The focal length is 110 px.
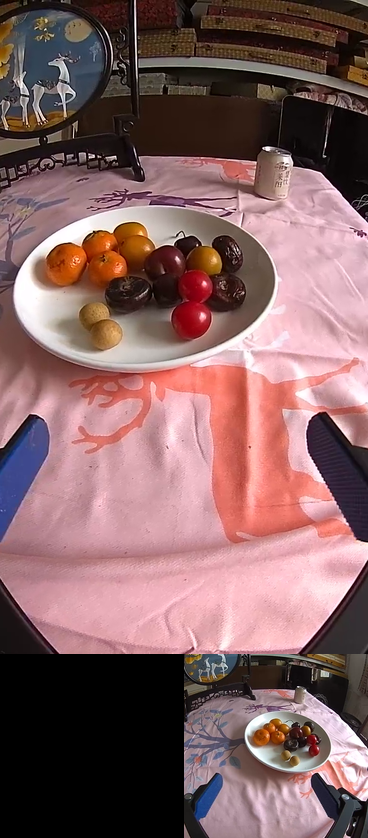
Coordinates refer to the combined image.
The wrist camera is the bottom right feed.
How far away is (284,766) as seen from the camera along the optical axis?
0.844 feet

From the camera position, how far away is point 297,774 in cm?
25.6

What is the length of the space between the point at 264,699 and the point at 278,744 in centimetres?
35.4

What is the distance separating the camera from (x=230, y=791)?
0.20m

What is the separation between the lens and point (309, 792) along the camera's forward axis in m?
0.22

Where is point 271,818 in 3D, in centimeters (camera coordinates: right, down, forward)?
(-0.5, 13.9, 17.6)

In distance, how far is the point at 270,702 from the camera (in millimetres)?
525

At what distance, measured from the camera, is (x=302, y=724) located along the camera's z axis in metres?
0.38

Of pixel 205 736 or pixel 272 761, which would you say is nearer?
pixel 272 761

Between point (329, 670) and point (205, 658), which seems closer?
point (205, 658)

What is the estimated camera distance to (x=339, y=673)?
108.8cm

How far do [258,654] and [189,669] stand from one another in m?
0.92

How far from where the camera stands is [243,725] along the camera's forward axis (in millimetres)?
359

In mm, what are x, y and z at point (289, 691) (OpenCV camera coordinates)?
(106, -382, 706)

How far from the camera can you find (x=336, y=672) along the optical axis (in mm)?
1079

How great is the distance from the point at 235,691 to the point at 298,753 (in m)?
0.48

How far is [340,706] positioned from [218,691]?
61.50 inches

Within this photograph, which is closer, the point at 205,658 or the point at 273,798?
the point at 273,798

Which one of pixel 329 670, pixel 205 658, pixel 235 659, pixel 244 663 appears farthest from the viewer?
pixel 329 670

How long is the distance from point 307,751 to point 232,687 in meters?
0.49

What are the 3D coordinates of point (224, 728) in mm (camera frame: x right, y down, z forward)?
(-176, -61, 344)

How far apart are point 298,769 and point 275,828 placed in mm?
144

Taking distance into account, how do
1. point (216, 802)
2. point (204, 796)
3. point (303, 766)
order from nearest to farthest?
point (204, 796) → point (216, 802) → point (303, 766)
